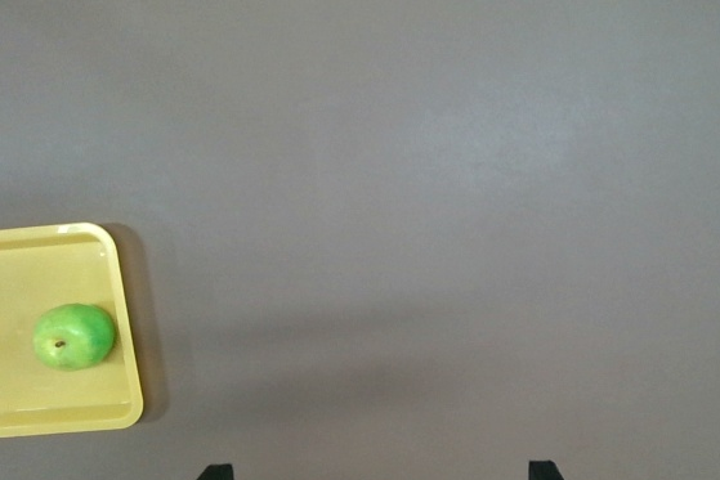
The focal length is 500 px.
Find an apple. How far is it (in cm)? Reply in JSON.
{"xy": [75, 335], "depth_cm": 57.7}
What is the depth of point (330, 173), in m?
0.601
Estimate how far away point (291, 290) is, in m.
0.627
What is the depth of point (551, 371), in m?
0.627
